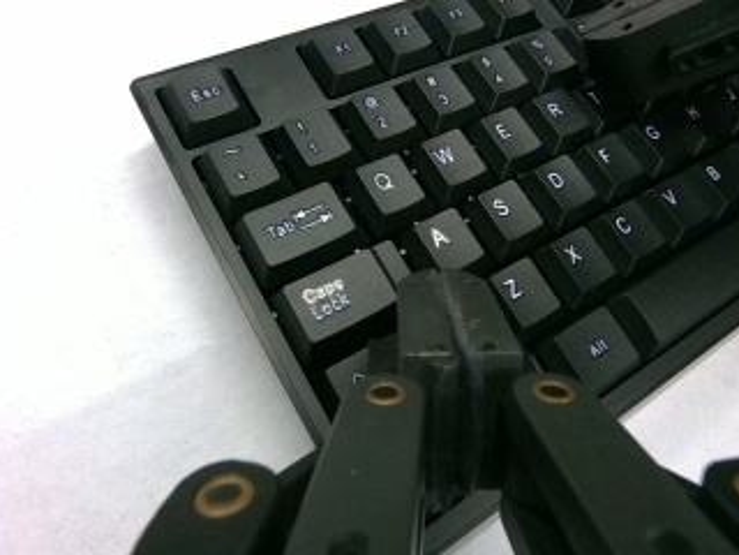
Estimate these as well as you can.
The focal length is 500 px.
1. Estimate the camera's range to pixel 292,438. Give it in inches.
4.6in
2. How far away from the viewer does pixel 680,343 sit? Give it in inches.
4.7in
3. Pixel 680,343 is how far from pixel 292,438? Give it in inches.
3.8in
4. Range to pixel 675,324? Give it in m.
0.119m
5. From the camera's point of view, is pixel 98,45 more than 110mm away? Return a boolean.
true
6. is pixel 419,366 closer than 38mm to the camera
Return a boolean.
false
